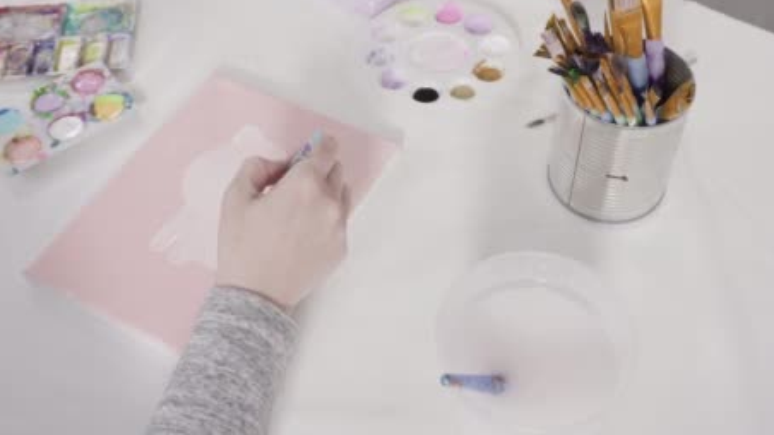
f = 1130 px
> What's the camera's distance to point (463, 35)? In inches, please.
approximately 42.1in
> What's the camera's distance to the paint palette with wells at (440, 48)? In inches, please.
approximately 41.6in
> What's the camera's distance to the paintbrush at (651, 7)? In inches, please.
approximately 32.6in
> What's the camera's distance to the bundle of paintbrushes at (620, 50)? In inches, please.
approximately 32.8in
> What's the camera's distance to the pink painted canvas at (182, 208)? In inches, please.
approximately 36.3in
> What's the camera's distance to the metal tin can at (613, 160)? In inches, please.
approximately 33.7in
